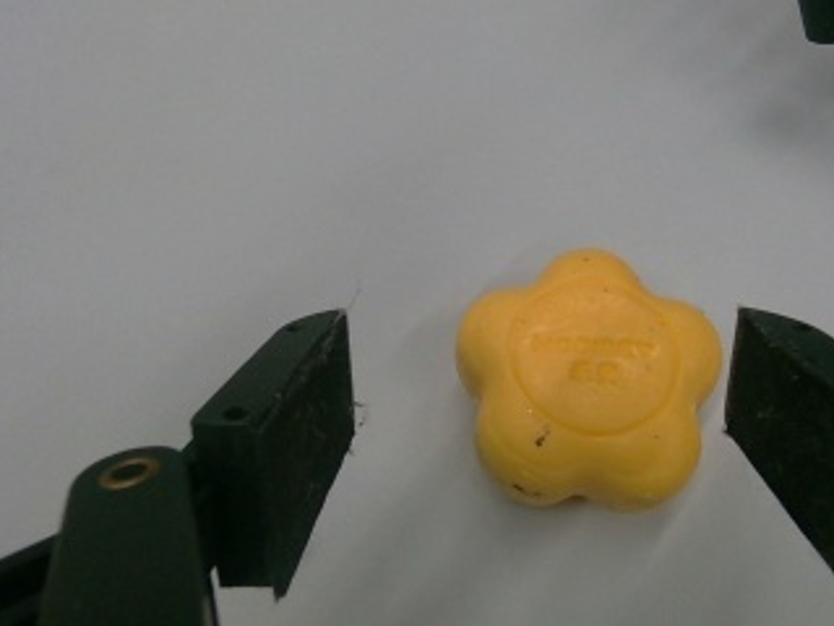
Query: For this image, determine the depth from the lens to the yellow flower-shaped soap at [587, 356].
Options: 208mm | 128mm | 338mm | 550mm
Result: 128mm
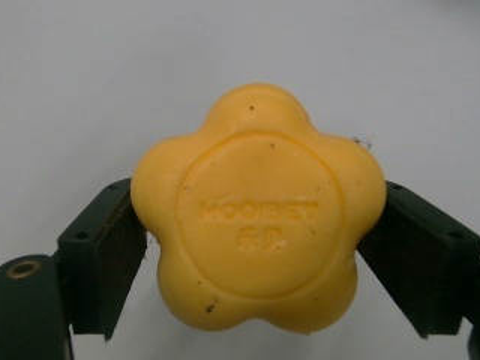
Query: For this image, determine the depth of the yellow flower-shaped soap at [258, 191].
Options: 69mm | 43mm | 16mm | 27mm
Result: 69mm
